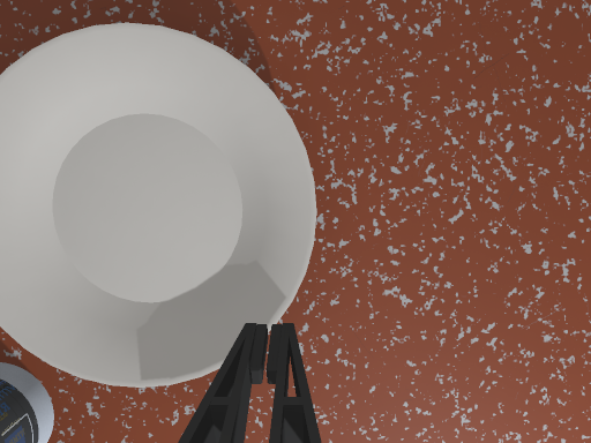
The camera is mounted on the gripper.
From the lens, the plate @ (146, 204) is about 0.227 m away.
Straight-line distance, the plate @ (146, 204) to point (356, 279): 0.126 m.
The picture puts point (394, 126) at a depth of 0.229 m.
